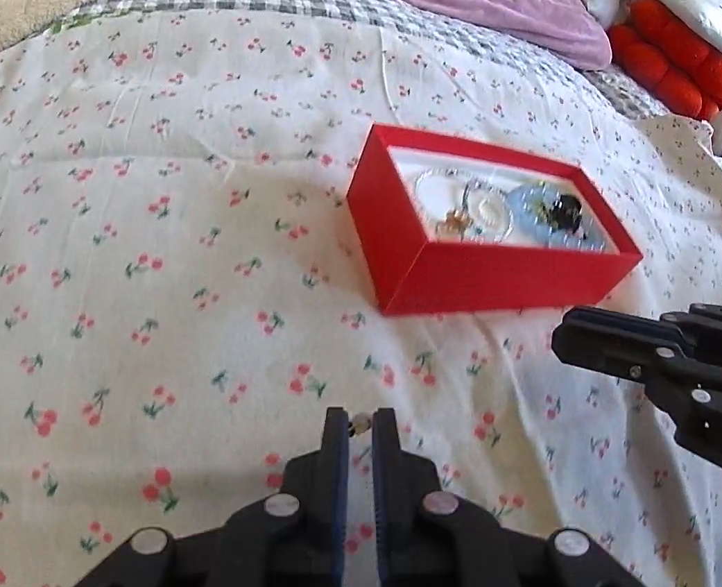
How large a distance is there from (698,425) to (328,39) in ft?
1.27

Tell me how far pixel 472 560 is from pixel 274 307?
14.9 centimetres

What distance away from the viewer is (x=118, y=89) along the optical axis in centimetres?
25.8

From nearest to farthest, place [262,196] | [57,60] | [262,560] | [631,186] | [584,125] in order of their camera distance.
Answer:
[262,560] < [262,196] < [57,60] < [631,186] < [584,125]

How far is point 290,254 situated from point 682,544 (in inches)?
11.40

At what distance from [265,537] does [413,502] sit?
0.100 ft

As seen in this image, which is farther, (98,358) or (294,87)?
(294,87)

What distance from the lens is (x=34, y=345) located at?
0.15 metres

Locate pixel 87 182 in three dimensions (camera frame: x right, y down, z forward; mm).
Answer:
(-161, -68, 209)

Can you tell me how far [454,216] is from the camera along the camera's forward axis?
21.6 cm

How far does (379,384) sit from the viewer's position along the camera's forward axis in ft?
0.61

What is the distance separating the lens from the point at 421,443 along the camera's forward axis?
0.584 ft

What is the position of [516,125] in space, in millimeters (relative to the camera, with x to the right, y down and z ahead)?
(161, -176, 400)

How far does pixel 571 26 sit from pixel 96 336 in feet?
2.80

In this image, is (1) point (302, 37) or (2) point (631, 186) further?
(2) point (631, 186)

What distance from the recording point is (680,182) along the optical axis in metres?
0.46

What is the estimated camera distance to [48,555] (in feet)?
0.34

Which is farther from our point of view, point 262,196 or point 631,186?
point 631,186

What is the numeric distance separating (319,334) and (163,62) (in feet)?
0.89

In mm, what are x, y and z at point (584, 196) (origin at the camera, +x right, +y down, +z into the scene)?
(168, -75, 286)

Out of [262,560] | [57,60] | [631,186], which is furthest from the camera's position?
[631,186]

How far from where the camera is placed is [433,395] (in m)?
0.20

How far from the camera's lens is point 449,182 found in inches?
9.70
